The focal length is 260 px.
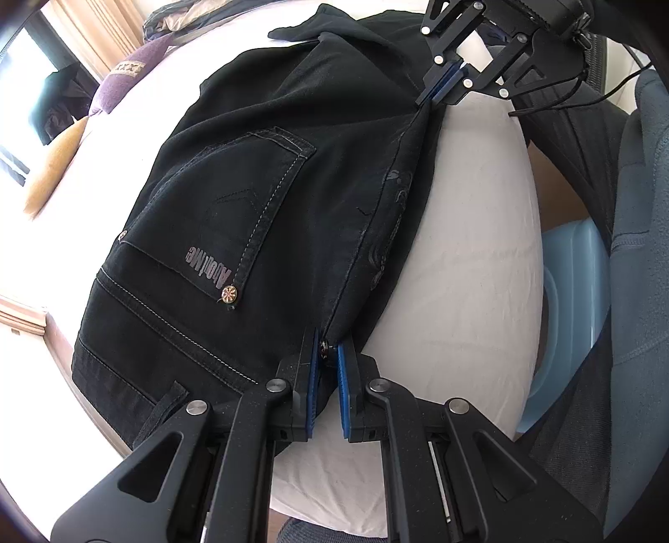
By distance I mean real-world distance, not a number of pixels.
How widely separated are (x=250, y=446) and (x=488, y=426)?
6.5 centimetres

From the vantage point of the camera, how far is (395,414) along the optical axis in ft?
0.216

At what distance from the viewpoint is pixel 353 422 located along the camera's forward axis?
67mm

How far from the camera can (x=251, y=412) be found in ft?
0.215

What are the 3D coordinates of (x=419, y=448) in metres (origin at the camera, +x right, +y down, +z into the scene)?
(0.023, 0.044, 0.051)

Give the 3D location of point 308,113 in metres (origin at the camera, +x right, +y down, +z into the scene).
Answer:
(-0.016, -0.124, 0.182)

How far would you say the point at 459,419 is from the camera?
0.060 m

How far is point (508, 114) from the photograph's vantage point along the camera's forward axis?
6.27 inches

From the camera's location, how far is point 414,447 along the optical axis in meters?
0.051

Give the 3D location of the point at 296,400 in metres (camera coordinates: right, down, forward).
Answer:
(-0.010, 0.042, 0.076)

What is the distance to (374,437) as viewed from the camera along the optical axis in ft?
0.220

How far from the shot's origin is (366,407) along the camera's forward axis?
7.4 centimetres

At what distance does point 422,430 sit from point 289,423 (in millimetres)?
39

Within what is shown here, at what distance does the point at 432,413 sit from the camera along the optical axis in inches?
2.63
